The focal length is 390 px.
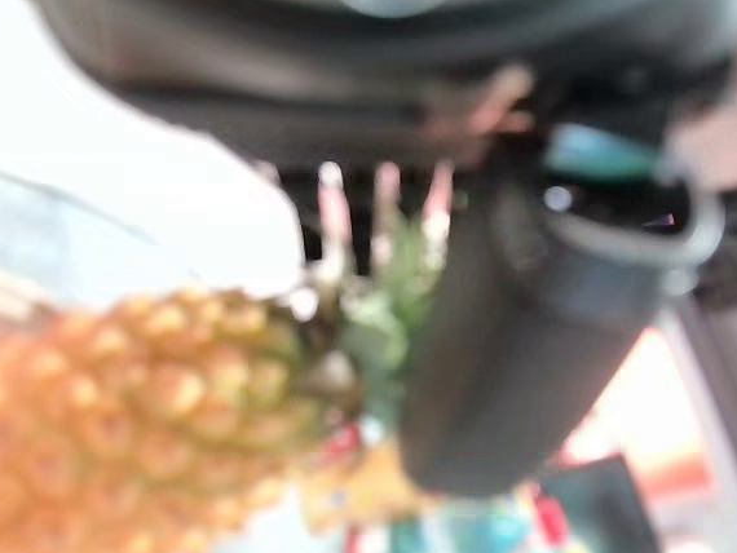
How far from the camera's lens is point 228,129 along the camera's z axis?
64mm

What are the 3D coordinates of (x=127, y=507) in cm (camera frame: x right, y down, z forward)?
(-6.3, 6.1, 10.6)

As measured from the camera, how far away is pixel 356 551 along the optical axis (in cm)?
31.7

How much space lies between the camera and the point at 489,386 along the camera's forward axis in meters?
0.061

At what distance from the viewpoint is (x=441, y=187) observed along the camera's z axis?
0.120 m

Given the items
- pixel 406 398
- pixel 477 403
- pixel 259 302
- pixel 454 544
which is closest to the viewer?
pixel 477 403

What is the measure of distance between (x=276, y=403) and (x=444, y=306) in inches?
2.75

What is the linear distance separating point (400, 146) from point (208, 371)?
81 millimetres

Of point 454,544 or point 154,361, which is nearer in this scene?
point 154,361

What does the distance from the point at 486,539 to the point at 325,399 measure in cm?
27.0

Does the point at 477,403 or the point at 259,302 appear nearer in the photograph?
the point at 477,403

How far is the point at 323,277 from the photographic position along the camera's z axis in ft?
0.410

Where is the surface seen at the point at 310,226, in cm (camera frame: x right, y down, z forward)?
(-1.8, -1.6, 12.4)

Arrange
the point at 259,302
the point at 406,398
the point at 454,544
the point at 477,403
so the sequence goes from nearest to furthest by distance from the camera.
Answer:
the point at 477,403, the point at 406,398, the point at 259,302, the point at 454,544

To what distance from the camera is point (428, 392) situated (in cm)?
7.8

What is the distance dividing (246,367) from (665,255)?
0.333 ft

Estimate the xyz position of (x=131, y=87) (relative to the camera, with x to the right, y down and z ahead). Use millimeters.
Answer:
(-34, -27, 58)

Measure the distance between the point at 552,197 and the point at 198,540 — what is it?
0.131 meters

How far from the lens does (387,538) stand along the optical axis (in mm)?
316

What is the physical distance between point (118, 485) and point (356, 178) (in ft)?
0.342

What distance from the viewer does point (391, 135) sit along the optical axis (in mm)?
61

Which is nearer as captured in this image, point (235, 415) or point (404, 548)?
point (235, 415)

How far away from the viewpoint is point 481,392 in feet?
0.207
